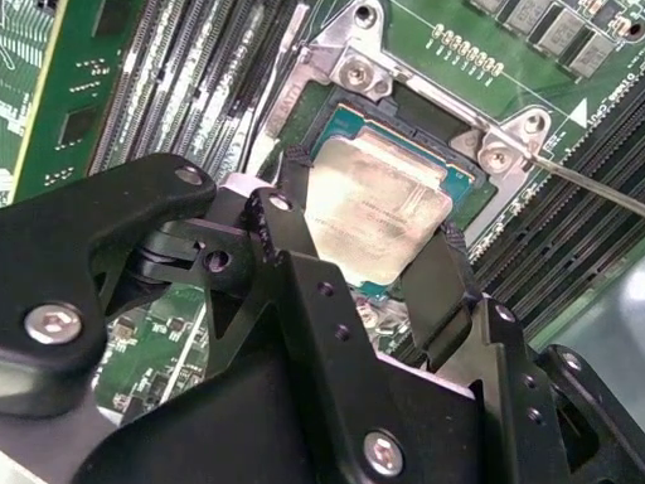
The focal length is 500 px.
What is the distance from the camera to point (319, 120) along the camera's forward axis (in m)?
0.138

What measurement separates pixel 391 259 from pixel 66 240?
3.93 inches

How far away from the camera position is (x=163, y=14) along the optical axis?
126 mm

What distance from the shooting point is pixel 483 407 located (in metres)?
0.088

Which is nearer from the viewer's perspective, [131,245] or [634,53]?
[131,245]

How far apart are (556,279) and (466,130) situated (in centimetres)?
6.5

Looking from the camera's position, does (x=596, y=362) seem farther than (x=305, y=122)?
Yes

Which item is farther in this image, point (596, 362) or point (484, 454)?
point (596, 362)

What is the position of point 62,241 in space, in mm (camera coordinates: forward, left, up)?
(72, 37, 0)

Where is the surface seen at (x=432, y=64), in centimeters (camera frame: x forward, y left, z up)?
(13.2, -2.9, 4.7)

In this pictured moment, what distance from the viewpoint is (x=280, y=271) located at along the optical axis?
0.089m

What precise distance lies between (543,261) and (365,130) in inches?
3.01

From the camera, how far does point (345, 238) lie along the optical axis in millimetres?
149

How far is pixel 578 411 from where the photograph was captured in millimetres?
101

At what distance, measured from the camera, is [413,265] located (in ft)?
0.502

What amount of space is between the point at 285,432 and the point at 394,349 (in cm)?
12.8

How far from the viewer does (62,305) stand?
0.207ft

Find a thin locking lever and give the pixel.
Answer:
(638, 207)
